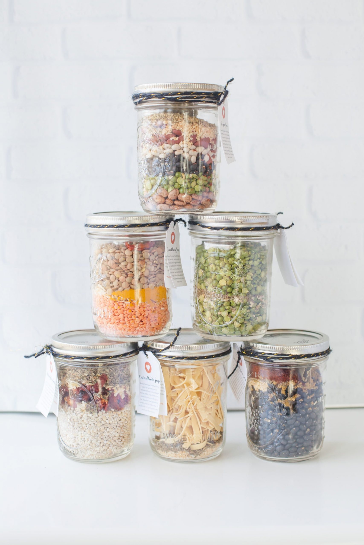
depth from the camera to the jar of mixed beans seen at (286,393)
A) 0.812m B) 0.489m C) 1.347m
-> A
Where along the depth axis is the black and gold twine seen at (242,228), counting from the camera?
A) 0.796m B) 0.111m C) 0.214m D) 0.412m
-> A
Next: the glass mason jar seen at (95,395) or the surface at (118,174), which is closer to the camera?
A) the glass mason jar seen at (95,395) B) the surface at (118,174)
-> A
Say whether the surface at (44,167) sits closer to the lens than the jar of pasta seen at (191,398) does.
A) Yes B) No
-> B
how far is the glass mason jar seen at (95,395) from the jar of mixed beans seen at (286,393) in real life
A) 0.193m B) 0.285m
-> A
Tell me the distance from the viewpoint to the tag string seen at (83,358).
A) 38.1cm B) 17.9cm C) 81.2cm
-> C
